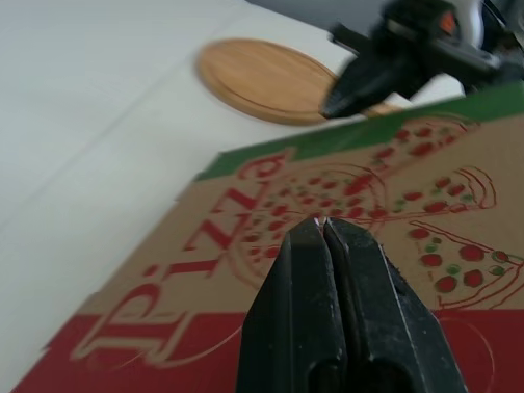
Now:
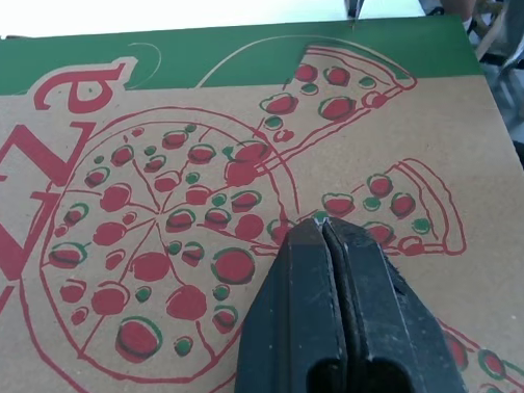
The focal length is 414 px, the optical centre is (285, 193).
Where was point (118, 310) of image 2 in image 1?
hidden
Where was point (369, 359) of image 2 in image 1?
on the gripper
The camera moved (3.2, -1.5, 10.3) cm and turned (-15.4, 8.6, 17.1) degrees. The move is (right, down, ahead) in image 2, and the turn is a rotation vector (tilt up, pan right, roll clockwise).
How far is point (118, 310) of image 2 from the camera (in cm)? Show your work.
In image 1: hidden, so can't triangulate
Depth by eye ≈ 9.6 cm
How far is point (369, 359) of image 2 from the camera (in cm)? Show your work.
In image 1: it moves with the camera, so can't triangulate
Depth by eye ≈ 5.7 cm
